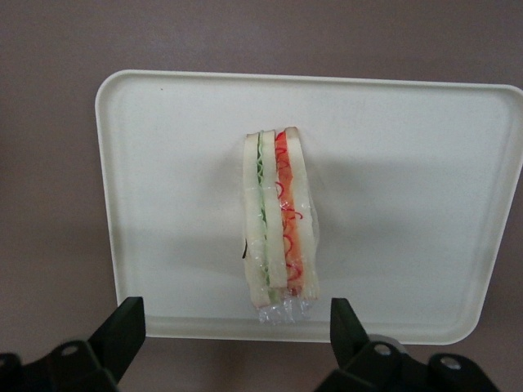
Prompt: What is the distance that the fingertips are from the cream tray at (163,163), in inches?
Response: approximately 6.8 inches

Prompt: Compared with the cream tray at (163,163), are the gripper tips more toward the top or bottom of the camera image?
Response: bottom

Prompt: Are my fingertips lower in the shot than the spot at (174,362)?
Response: no

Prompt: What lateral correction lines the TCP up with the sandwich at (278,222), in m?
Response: 0.023 metres to the right

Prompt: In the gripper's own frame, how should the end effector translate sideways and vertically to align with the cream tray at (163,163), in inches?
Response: 3.1 inches to the left, then 2.5 inches up

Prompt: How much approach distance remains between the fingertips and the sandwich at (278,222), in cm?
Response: approximately 7.5 centimetres

